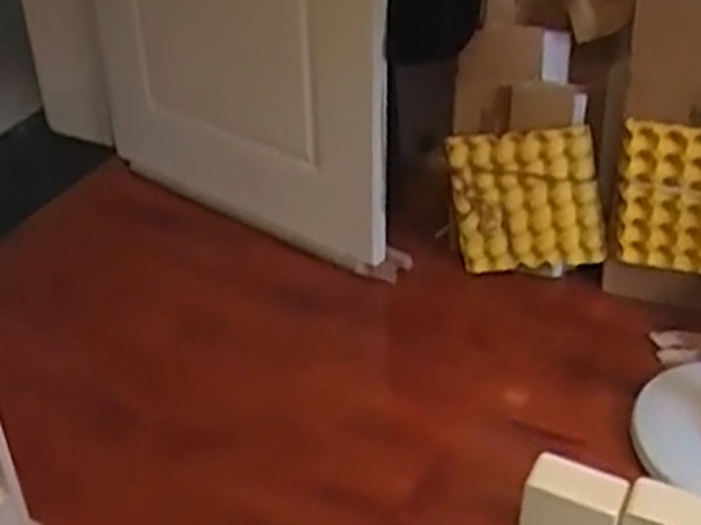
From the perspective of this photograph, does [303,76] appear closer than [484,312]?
No

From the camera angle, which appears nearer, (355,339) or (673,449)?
(673,449)

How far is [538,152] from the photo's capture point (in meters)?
1.90

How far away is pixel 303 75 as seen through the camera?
2476 millimetres

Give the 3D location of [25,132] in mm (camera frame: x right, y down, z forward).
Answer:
(-759, -303, 2330)

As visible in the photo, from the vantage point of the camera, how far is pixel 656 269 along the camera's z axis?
1.89m

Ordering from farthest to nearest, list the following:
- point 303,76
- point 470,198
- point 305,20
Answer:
point 303,76, point 305,20, point 470,198

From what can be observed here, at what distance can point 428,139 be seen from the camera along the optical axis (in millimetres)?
2007

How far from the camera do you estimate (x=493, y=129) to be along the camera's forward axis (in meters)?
1.96

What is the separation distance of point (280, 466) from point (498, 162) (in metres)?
0.74

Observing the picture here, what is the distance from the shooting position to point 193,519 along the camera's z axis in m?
1.54

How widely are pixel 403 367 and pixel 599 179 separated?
1.852ft

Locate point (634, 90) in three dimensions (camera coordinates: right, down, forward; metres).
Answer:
(0.546, -0.330, 1.864)

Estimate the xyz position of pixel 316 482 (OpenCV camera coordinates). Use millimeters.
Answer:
(-55, 355, 1586)

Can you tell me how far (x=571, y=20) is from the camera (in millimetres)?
1809

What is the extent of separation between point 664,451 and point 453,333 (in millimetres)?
586

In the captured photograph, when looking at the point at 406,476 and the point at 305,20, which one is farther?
the point at 305,20

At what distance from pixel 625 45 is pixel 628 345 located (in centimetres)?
59.1

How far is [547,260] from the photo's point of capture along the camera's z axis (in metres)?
1.98

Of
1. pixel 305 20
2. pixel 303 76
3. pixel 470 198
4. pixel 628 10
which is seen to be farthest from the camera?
pixel 303 76

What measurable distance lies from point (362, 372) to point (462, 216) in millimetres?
390

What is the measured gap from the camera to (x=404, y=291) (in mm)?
2079

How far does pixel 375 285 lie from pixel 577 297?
1.391 ft
